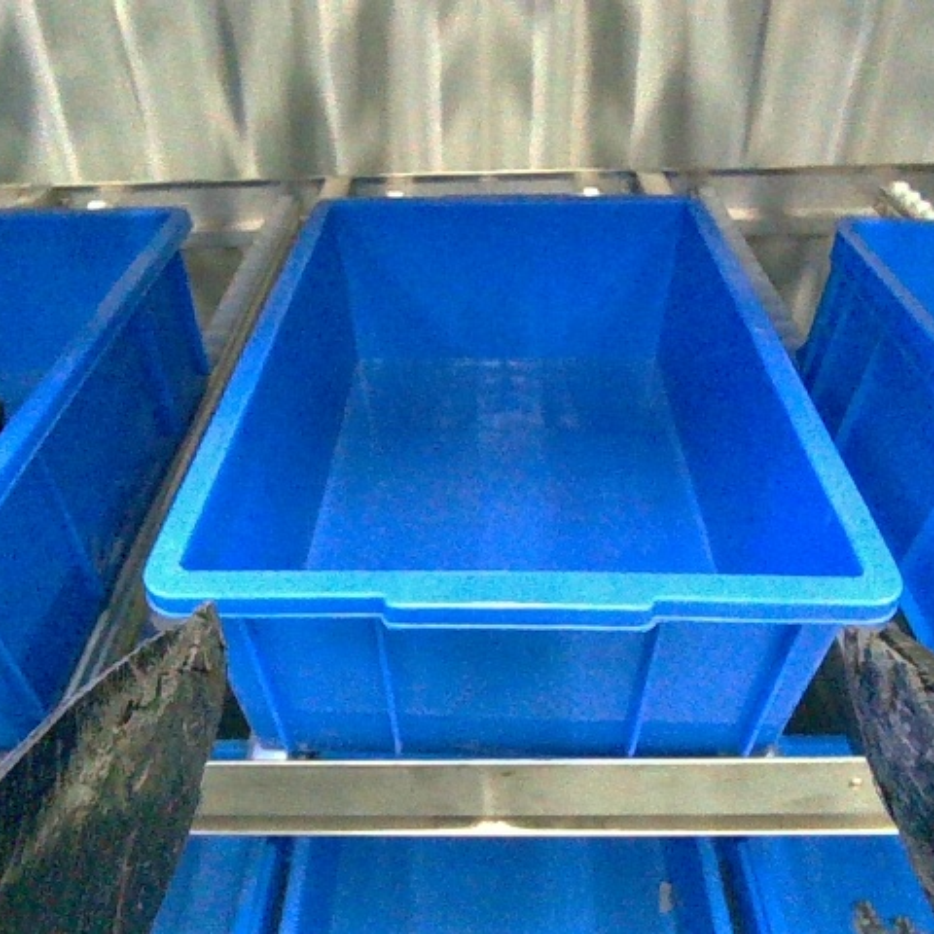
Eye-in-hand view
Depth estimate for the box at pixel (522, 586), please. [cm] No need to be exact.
35 cm.
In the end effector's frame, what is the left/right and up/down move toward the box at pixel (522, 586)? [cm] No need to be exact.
Right by 1 cm; down by 15 cm.
